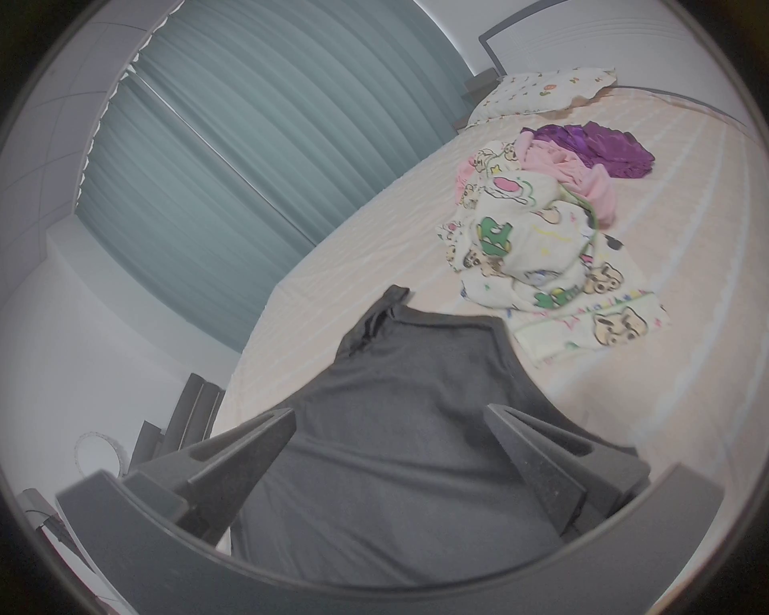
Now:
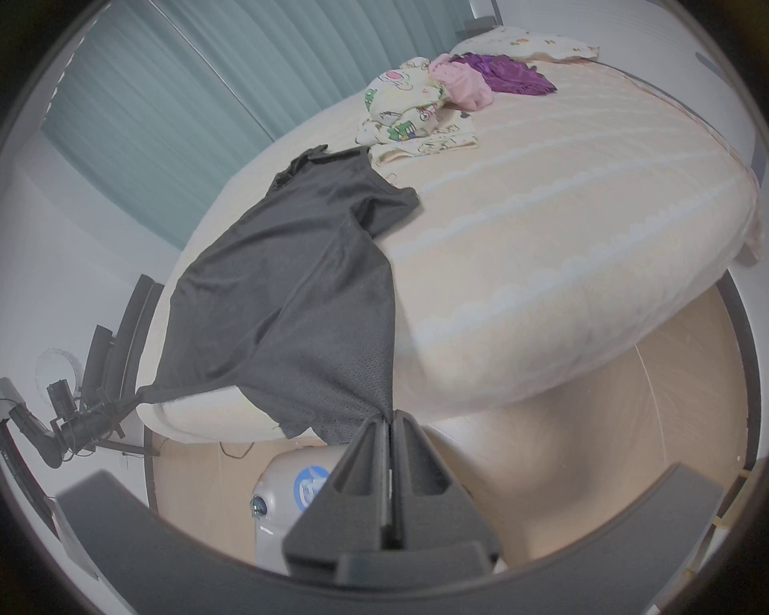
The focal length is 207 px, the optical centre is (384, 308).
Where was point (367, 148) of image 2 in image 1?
[498, 321]
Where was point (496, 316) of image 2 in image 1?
out of view
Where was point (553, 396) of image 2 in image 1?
out of view
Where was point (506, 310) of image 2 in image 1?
out of view
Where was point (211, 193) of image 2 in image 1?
[258, 295]
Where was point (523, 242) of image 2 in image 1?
out of view
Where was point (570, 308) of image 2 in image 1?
out of view
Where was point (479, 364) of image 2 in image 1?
out of view
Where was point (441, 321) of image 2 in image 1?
out of view
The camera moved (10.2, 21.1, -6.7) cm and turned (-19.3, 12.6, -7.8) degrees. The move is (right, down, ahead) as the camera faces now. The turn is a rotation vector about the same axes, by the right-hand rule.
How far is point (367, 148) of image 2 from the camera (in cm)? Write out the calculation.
In image 1: (498, 321)
Lens distortion: too large to triangulate
Depth ≈ 27.5 cm
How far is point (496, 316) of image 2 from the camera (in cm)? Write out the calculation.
In image 1: out of view, so can't triangulate
Depth ≈ 12.5 cm
